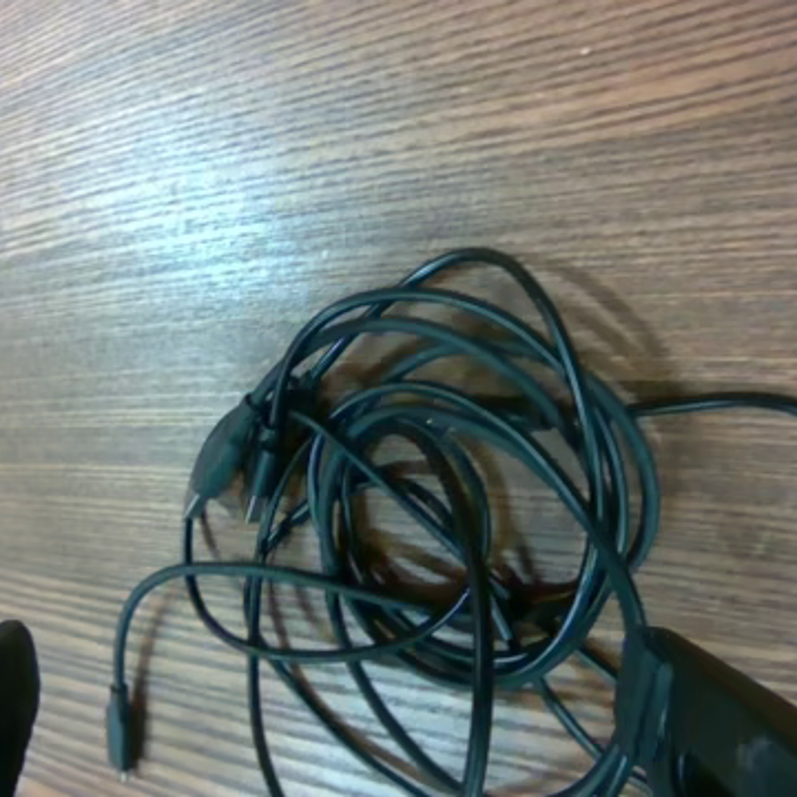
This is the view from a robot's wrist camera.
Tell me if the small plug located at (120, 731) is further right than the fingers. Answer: No.
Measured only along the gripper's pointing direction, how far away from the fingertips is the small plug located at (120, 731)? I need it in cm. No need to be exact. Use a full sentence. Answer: The fingertips would draw even with the small plug located at (120, 731) after a forward move of 11 cm.
